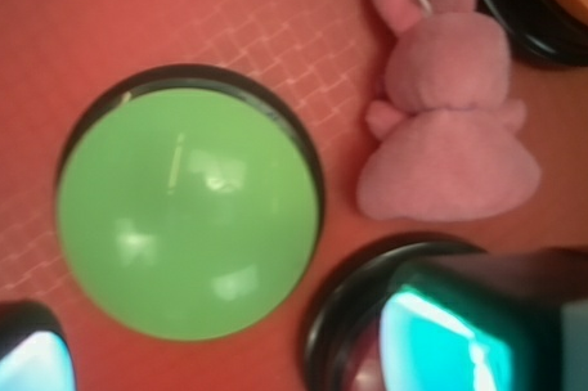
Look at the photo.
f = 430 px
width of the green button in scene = 2.7 inches
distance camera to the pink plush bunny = 4.3 inches
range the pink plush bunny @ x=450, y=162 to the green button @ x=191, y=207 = 2.7 inches
